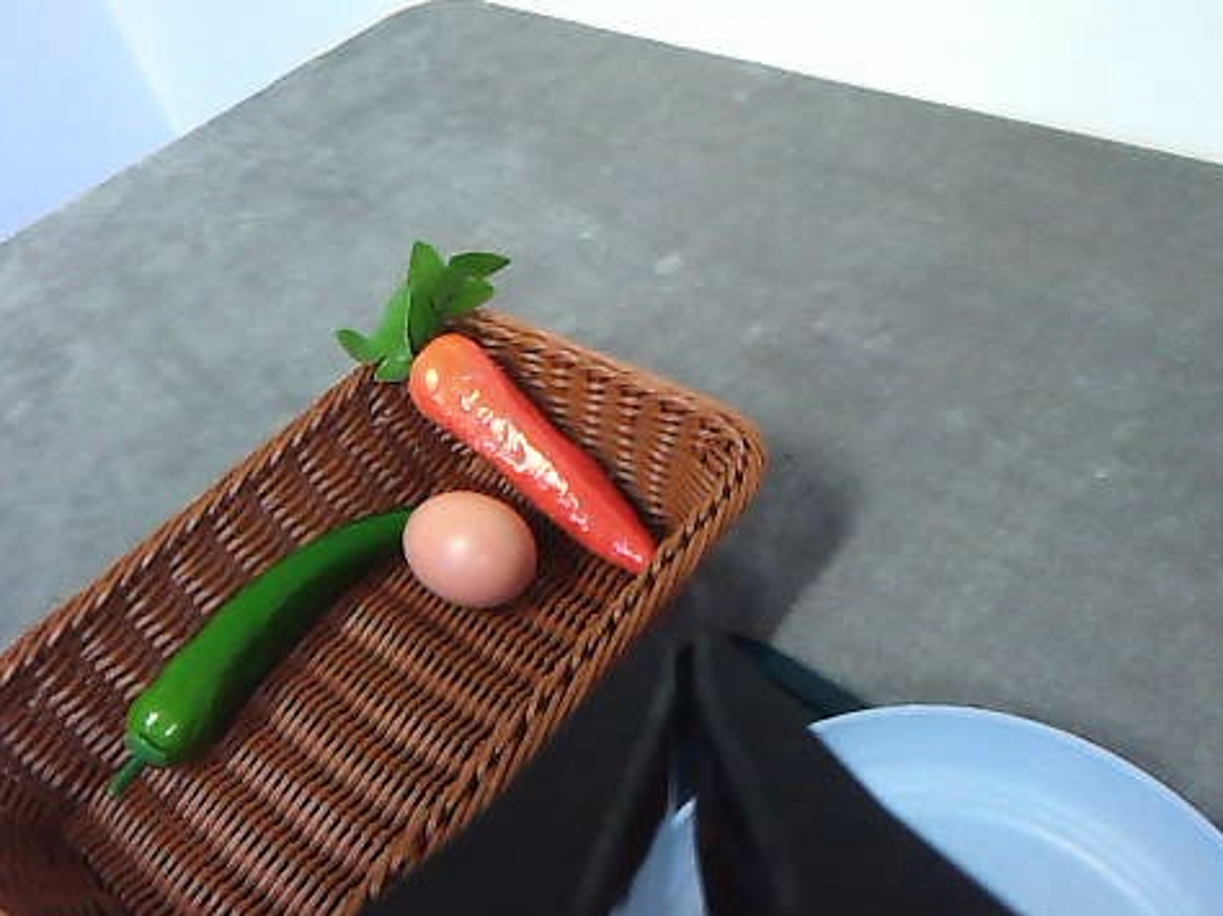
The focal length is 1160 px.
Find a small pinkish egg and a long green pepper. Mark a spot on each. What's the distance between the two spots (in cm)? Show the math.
Small pinkish egg: at (470, 550), depth ≈ 44.0 cm
Long green pepper: at (184, 710), depth ≈ 41.5 cm
Difference in the image plane ≈ 11.0 cm
Depth difference = 44.0 − 41.5 = 2.5 cm
Total distance = √(difference in the image plane² + depth difference²) = √(11.0² + 2.5²) = 11.3 cm
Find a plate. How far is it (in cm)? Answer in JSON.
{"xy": [1079, 839], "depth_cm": 35.4}
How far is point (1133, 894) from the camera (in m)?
0.34
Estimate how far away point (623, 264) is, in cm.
64.5
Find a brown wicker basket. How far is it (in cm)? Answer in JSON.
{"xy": [236, 860], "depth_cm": 40.1}
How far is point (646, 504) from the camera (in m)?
0.48
